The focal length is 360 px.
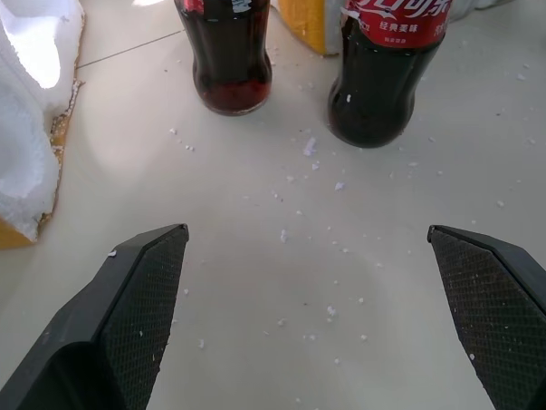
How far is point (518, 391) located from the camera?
6.5 cm

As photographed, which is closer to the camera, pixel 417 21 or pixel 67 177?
pixel 417 21

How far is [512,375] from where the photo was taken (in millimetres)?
67

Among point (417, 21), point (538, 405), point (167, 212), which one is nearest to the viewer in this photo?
point (538, 405)

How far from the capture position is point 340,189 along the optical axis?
8.96 inches

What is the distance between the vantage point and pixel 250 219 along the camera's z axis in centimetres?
21.7

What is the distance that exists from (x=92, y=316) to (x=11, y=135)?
0.651ft

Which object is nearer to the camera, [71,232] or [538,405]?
[538,405]

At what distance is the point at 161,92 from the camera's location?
27.8 cm

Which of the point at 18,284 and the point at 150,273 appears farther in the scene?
the point at 18,284

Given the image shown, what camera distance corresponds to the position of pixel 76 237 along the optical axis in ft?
0.706

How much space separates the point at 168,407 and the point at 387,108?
199 millimetres

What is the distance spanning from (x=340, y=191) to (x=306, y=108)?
0.076 m

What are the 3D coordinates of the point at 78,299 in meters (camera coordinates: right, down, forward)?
(-0.035, 0.017, 0.064)

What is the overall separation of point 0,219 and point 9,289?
0.040 m

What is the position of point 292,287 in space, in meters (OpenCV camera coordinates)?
(0.011, 0.045, 0.195)

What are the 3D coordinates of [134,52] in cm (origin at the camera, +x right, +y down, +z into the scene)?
(-11.8, -13.0, 30.4)

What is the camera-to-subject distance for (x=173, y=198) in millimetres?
227

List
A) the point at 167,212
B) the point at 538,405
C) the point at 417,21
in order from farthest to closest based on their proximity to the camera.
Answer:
1. the point at 167,212
2. the point at 417,21
3. the point at 538,405

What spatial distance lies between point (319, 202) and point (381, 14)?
0.350 feet

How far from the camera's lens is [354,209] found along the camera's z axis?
220 mm

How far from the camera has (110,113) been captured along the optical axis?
0.267 meters

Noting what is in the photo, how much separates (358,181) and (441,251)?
0.137m
